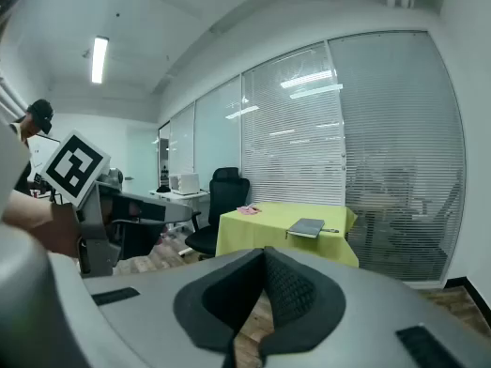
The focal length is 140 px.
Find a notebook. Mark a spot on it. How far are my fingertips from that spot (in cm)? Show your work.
Where the fingertips would meet: pixel (258, 243), depth ≈ 10.7 cm
Notebook: pixel (308, 227), depth ≈ 65.9 cm
Ahead = object depth − fingertip depth = 65.9 − 10.7 = 55.2 cm
Right of the fingertips ≈ 20.7 cm
Down from the fingertips ≈ 19.6 cm
Straight-line distance = √(ahead² + right² + down²) = √(55.2² + 20.7² + 19.6²) = 62.1 cm
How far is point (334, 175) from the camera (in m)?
1.114
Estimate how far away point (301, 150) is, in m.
1.253
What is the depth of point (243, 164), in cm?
160.4
